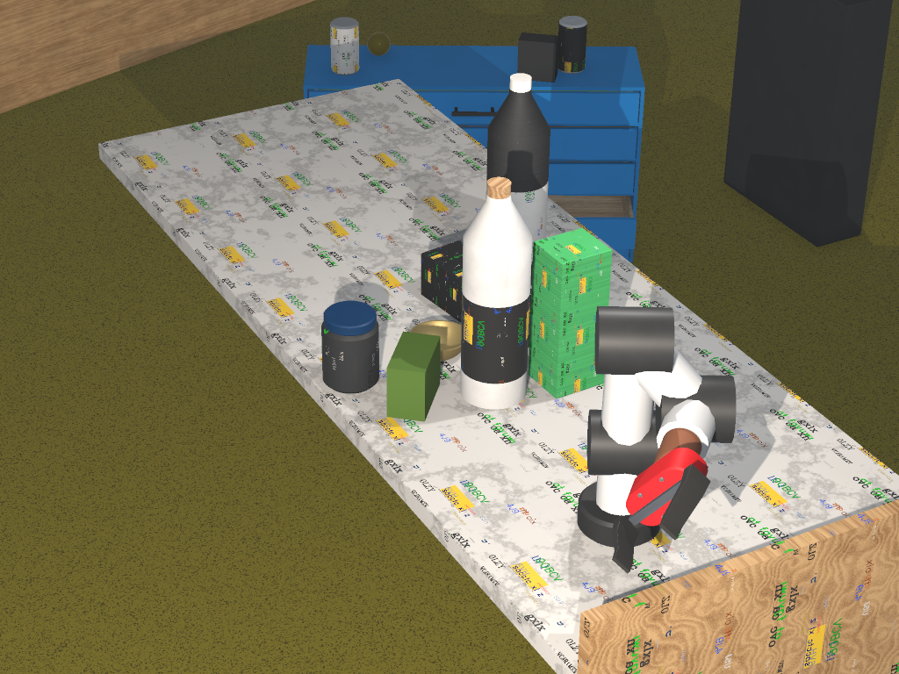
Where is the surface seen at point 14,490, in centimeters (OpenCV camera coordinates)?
(-88.3, 31.1, 405.1)

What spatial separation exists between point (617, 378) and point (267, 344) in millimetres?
704

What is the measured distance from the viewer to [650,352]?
7.221ft

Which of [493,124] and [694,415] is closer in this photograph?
[694,415]

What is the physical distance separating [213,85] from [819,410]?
87.35 inches

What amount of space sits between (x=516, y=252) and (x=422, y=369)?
198mm

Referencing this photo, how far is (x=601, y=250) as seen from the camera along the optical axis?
2.559m

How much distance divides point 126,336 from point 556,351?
7.042 ft

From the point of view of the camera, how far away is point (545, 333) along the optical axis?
2614 mm

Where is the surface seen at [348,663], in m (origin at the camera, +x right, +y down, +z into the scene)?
(-0.182, 0.592, 3.612)

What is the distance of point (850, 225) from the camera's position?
4.976 metres

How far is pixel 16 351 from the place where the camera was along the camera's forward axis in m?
4.501

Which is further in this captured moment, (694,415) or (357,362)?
(357,362)

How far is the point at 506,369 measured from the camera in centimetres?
258.5

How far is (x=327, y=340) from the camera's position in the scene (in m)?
2.605

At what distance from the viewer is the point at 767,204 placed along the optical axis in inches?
200.57
